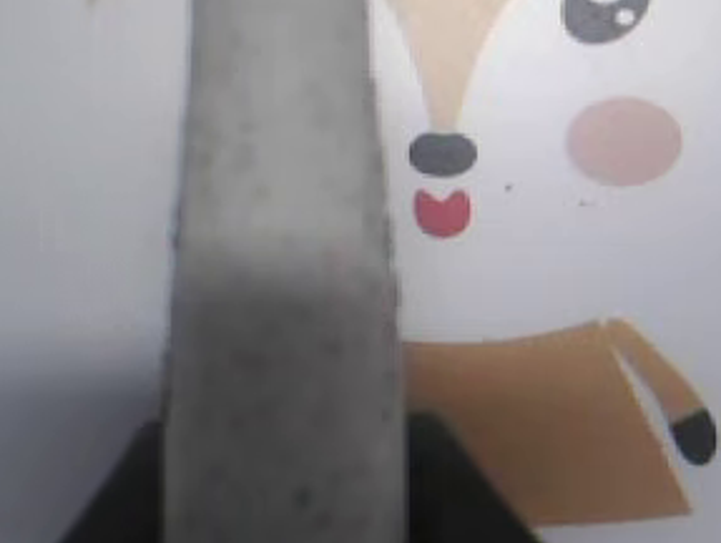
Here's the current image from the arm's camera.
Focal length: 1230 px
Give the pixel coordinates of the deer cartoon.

x=528, y=184

